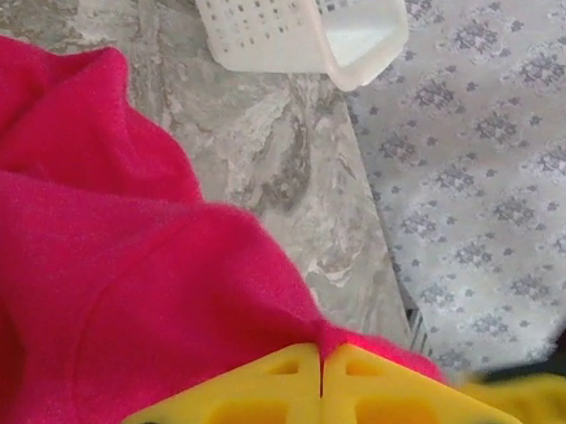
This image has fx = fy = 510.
How far back from the spot at x=21, y=161 is the spot at x=385, y=8 along the optical axis? 30.8 cm
Which is further off, the spot at x=142, y=121 or the spot at x=241, y=107? the spot at x=241, y=107
What's the depth to the spot at x=315, y=178? 51.8 cm
Compute the depth of the spot at x=35, y=50 in camera coordinates. 22.8 cm
distance from the spot at x=385, y=8 to the spot at x=241, y=107? 20.8 cm
Estimate the distance from the camera to the spot at x=195, y=96. 36.4 cm
